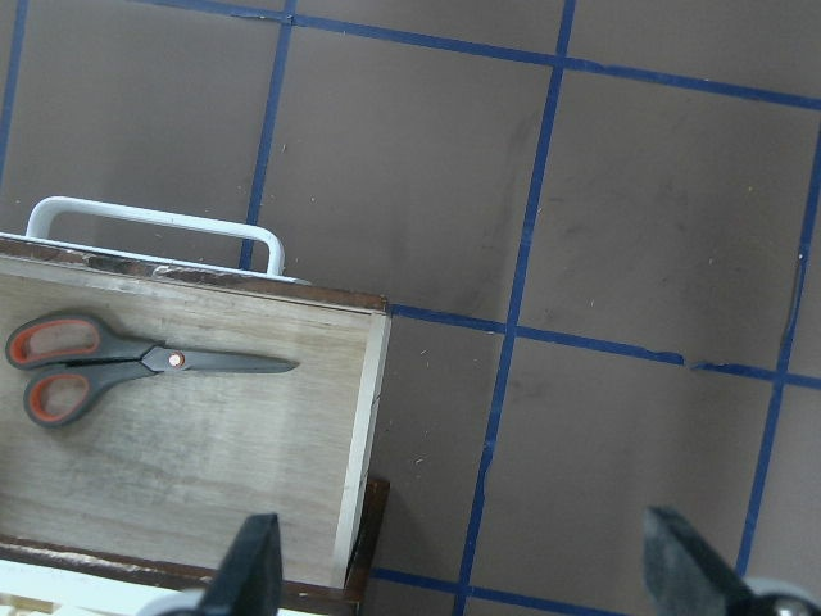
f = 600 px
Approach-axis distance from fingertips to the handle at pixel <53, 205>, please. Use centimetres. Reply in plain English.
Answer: Still 23.8 centimeters.
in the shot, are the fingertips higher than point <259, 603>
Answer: Yes.
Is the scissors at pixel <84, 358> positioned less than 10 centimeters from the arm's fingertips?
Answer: no
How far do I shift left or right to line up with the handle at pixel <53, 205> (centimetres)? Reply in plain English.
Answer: 25.0 centimeters left, approximately.
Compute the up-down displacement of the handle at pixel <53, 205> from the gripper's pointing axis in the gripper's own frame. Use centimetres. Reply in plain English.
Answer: 10.2 centimeters up in the tool frame.
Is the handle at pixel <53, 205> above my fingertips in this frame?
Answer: Yes.
